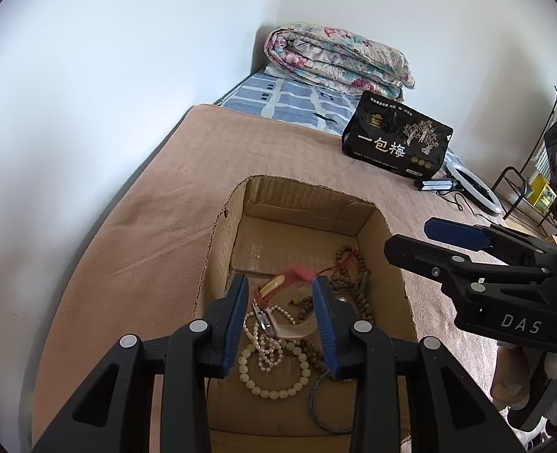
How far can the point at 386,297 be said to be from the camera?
21.5 cm

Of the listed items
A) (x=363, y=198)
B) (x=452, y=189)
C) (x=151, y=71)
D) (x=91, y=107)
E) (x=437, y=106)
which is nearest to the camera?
(x=91, y=107)

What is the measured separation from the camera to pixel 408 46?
1039mm

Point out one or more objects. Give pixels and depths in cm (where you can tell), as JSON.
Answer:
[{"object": "ring light", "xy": [474, 187]}, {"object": "pale bead bracelet", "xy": [277, 394]}, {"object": "pearl strand", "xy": [267, 348]}, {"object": "folded floral quilt", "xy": [336, 56], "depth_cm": 85.2}, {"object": "dark bangle", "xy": [322, 409]}, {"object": "red tassel charm", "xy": [353, 255], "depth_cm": 27.9}]

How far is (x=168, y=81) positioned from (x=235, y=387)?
454 millimetres

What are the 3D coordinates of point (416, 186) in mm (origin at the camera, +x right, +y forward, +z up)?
(307, 457, 88)

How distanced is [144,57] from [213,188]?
23.1cm

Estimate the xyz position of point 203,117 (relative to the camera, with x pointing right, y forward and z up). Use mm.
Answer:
(-159, 446, 229)

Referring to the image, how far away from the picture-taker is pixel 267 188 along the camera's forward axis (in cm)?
26.7

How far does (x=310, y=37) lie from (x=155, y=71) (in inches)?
32.36

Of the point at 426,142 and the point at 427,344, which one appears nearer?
the point at 427,344

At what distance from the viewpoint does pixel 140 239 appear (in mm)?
239

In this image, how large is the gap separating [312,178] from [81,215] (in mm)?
353

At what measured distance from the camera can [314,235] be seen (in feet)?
0.96

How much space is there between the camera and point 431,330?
23.2cm

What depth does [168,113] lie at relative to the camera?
0.37 meters

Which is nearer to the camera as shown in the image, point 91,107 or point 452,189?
point 91,107

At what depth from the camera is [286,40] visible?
80.0 cm
